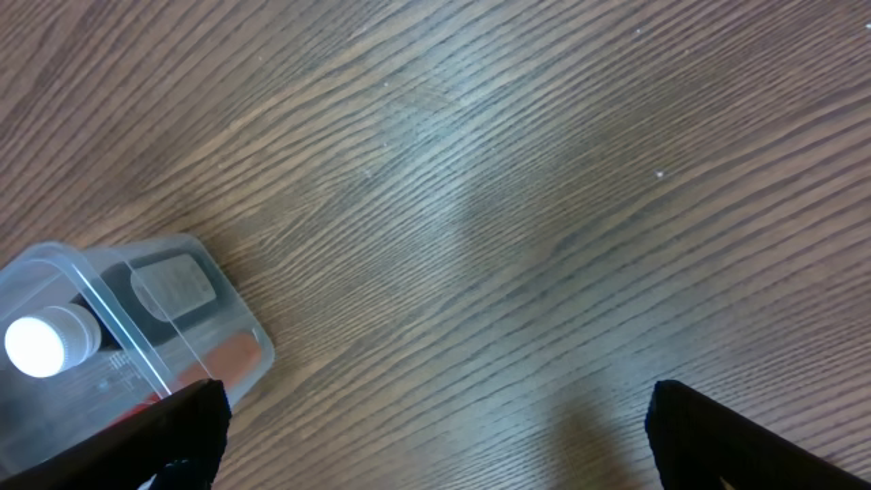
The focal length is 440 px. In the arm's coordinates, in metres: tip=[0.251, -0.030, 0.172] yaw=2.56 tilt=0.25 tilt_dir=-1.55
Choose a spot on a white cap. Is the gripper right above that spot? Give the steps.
White cap: at (52, 338)
Spot straight below the gripper: (475, 235)
Offset right in the picture ~ -0.184 m
Offset up in the picture ~ -0.032 m
Picture right, in the arm's axes = (cos(yaw), sin(yaw)) = (cos(2.56), sin(2.56)) = (-0.836, 0.549)
Picture up, in the arm's axes = (-sin(yaw), cos(yaw)) = (-0.549, -0.836)
Move = offset right * picture right + offset up * picture up = -0.184 * (-0.836, 0.549) + (-0.032) * (-0.549, -0.836) = (0.171, -0.074) m
New position = tip + move = (0.251, -0.030) + (0.171, -0.074) = (0.422, -0.104) m
Distance to move = sqrt(0.171**2 + (-0.074)**2) = 0.186 m
Lined up (within 0.02 m)? 0.186 >= 0.02, so no
